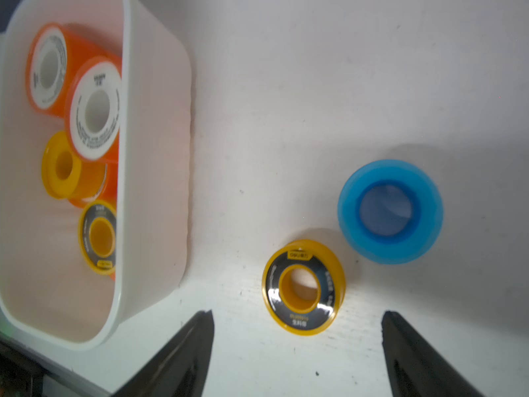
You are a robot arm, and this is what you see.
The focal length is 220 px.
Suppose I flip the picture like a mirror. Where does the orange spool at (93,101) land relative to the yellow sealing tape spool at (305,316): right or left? right
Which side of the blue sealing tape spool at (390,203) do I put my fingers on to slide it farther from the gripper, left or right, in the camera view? left
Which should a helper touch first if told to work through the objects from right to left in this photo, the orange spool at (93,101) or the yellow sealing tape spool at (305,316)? the yellow sealing tape spool
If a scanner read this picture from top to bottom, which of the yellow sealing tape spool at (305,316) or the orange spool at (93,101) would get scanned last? the yellow sealing tape spool
